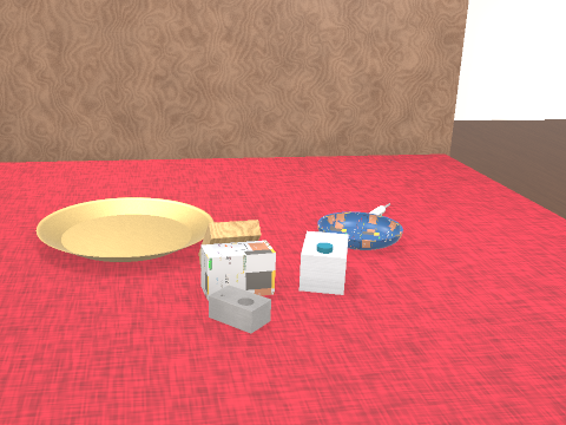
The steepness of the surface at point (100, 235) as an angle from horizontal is 0 degrees.
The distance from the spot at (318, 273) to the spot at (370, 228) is 10.8 inches.
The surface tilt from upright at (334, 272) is 0 degrees.
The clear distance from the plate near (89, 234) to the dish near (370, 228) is 6.6 inches.
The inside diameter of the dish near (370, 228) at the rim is 5.1 inches.
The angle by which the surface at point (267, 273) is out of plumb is 0 degrees.
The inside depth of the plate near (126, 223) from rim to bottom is 0.8 inches.
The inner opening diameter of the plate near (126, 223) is 10.8 inches.
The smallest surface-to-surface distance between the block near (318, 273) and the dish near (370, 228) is 2.4 inches.
